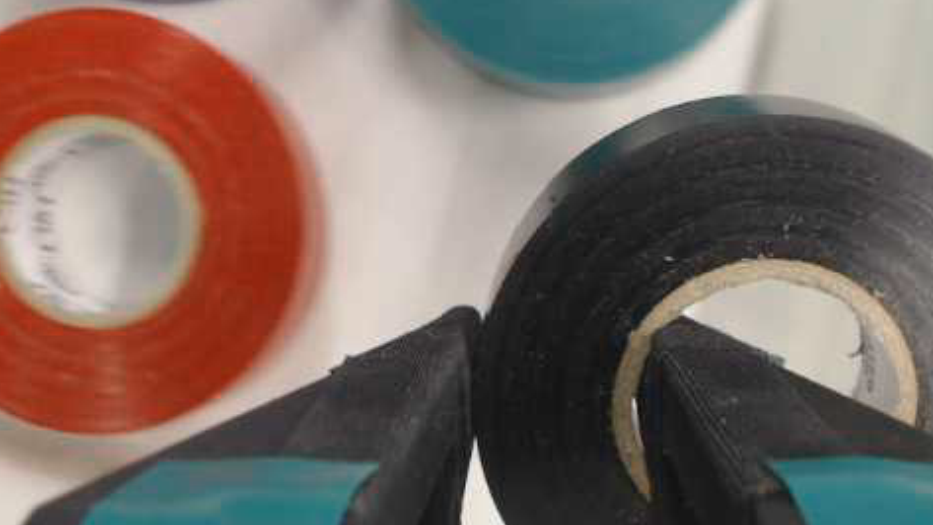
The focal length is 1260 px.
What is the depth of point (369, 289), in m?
0.233
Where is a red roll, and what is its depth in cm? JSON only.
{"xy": [113, 66], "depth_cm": 21.5}
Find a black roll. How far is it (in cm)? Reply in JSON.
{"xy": [722, 184], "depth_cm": 13.5}
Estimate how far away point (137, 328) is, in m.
0.216
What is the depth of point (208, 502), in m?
0.084
